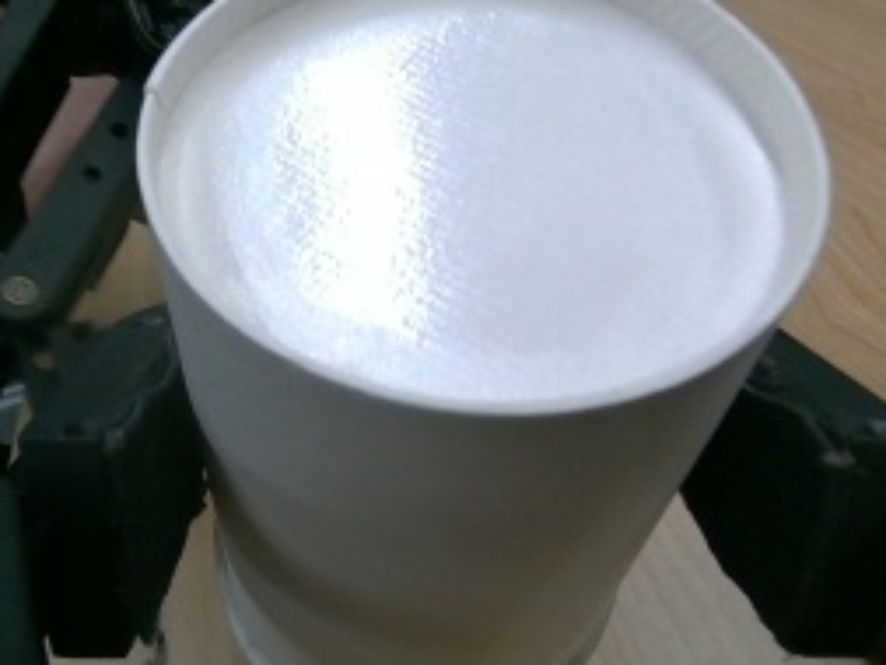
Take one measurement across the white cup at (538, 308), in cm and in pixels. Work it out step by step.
Actual size ≈ 5.4 cm
Edges: (188, 379), (816, 253)
Apparent size = √((816 − 188)² + (379 − 253)²) = 641 px
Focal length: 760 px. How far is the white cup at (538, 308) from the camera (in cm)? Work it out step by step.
Distance = focal length × actual size ÷ apparent size = 760 × 5.4 ÷ 641 = 6.4 cm
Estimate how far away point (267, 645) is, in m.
0.094
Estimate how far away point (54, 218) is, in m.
0.136
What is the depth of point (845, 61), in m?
0.388
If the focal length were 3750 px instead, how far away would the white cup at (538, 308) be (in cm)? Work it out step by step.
Distance = focal length × actual size ÷ apparent size = 3750 × 5.4 ÷ 641 = 31.6 cm
